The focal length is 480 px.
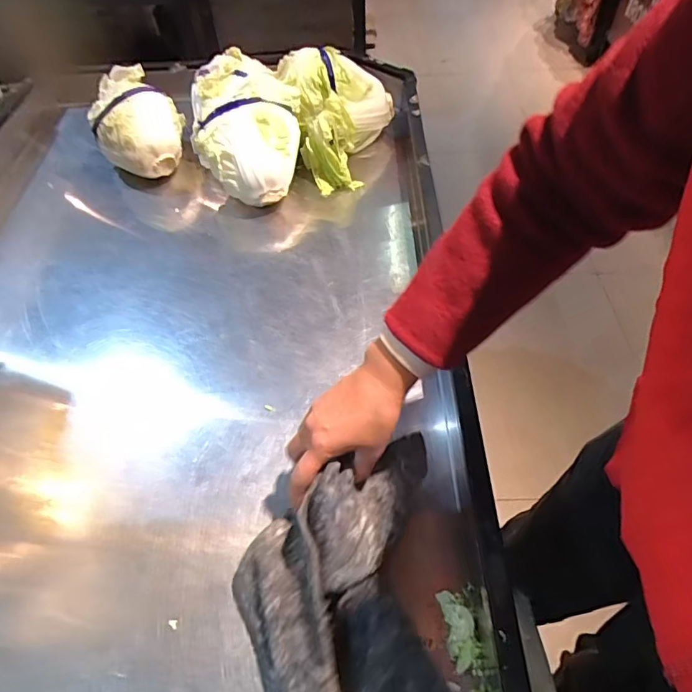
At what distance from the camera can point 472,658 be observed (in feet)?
1.34

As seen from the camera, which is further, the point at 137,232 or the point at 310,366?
the point at 137,232

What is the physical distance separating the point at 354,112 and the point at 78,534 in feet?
2.50

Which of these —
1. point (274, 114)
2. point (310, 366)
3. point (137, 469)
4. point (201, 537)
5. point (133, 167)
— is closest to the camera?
point (201, 537)

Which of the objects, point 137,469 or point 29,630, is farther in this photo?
point 137,469

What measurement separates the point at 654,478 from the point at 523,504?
1182 mm

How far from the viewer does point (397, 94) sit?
98.7 cm

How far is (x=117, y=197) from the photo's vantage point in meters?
0.88

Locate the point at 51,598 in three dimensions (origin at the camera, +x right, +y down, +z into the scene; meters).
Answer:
(-0.280, 0.241, 0.460)

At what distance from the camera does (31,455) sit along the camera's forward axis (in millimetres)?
597

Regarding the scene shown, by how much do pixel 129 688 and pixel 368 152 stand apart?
89.9 cm

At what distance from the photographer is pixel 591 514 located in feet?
1.57

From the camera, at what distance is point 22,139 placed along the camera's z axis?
954 millimetres

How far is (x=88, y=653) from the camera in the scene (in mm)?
433

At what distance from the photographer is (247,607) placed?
42.8cm

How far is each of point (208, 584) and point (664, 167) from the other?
0.48 metres

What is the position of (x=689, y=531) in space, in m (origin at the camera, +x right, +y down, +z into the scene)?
(0.144, 0.078, 0.203)

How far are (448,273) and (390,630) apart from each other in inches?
11.00

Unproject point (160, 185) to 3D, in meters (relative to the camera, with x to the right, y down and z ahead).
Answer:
(-0.342, -0.296, 0.889)

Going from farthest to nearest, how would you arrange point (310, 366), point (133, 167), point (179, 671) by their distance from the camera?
point (133, 167), point (310, 366), point (179, 671)

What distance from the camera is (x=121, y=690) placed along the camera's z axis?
1.363 ft

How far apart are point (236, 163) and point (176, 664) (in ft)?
2.17

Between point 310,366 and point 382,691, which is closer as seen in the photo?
point 382,691
